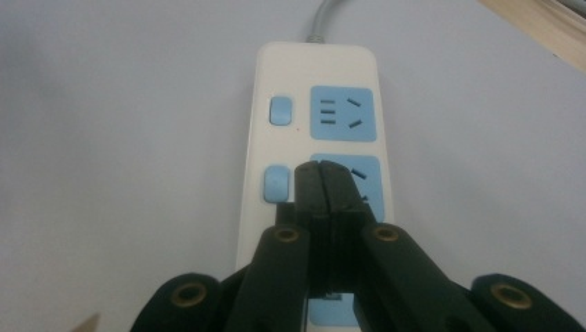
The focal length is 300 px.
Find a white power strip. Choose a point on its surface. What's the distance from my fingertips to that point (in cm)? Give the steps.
Where the fingertips would meet: pixel (316, 183), depth ≈ 11.2 cm
White power strip: pixel (315, 119), depth ≈ 16.0 cm
Forward = object depth - fingertip depth = 16.0 - 11.2 = 4.8 cm
Right of the fingertips ≈ 0.4 cm
Down from the fingertips ≈ -3.1 cm
Total distance = √(forward² + right² + down²) = √(4.8² + 0.4² + (-3.1)²) = 5.7 cm
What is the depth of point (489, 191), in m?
0.18
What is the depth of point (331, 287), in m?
0.08
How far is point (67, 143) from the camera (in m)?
0.18
